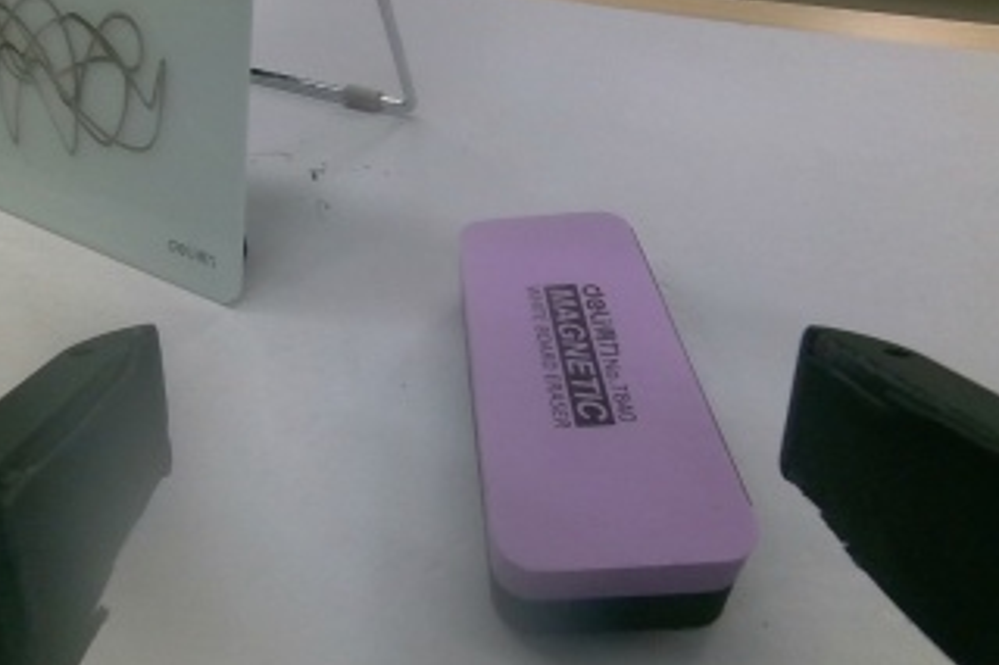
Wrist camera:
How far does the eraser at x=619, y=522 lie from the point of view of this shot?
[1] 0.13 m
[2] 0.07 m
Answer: 1
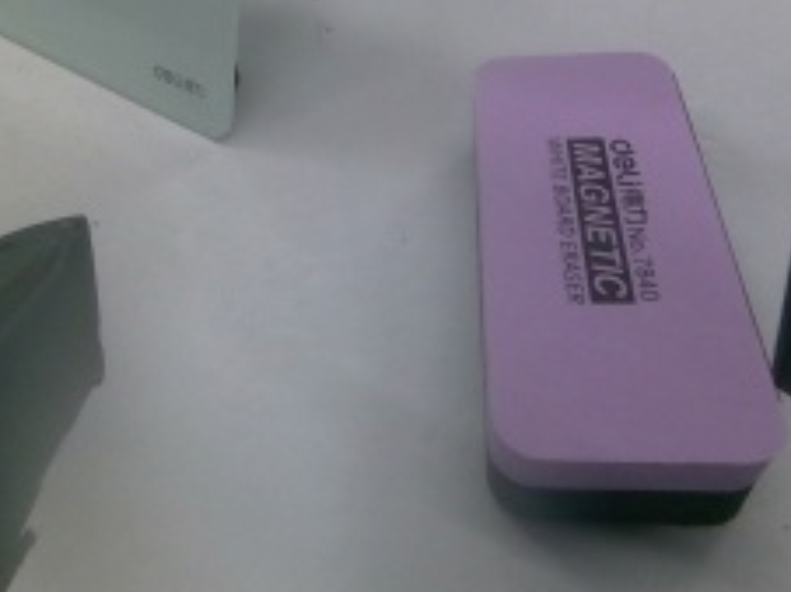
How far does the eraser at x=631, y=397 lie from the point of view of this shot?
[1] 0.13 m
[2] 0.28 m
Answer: 1
